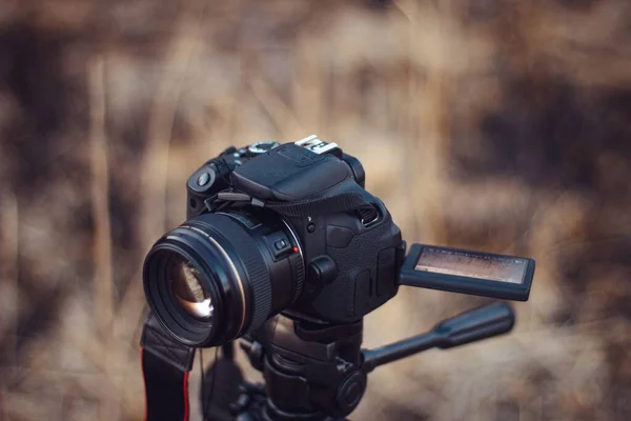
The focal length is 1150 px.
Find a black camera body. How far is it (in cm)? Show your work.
Position in the image: (316, 225)
Edges: (227, 149), (395, 293)
Apparent size = √((395 − 227)² + (293 − 149)²) = 221 px
Real size ≈ 13.8 cm
Distance = focal length × real size ÷ apparent size = 1150 × 13.8 ÷ 221 = 71.8 cm
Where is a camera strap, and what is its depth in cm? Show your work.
Position in the image: (302, 204)
Edges: (216, 199), (368, 204)
Apparent size = √((368 − 216)² + (204 − 199)²) = 152 px
Real size ≈ 9.3 cm
Distance = focal length × real size ÷ apparent size = 1150 × 9.3 ÷ 152 = 70.4 cm
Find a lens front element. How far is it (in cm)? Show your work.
Position in the image: (190, 289)
Edges: (174, 257), (206, 320)
Apparent size = √((206 − 174)² + (320 − 257)²) = 71 px
Real size ≈ 4.4 cm
Distance = focal length × real size ÷ apparent size = 1150 × 4.4 ÷ 71 = 71.3 cm
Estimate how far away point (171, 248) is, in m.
0.675
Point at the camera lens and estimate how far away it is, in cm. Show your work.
Position in the image: (223, 275)
Edges: (149, 302), (299, 245)
Apparent size = √((299 − 149)² + (302 − 245)²) = 160 px
Real size ≈ 9.6 cm
Distance = focal length × real size ÷ apparent size = 1150 × 9.6 ÷ 160 = 69.0 cm
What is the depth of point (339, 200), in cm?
71.0
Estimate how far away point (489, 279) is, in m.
0.732
